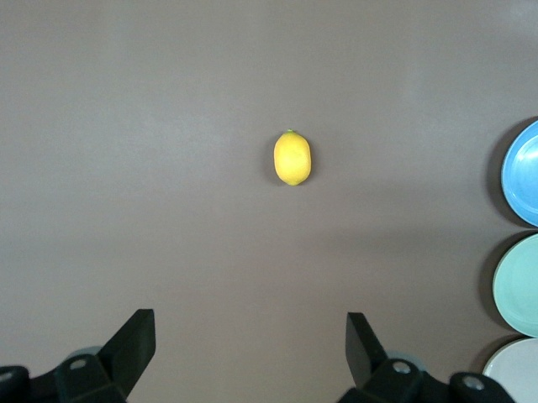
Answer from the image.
What is the depth gap between the gripper fingertips and the lemon, along the approach direction only (centimeters)? Digits only.
=> 36.9
Up or down relative to the camera picture to get the arm pointing at the lemon?
=> up
Which way should I jog the tool to line it up with the lemon, left or right?
=> right
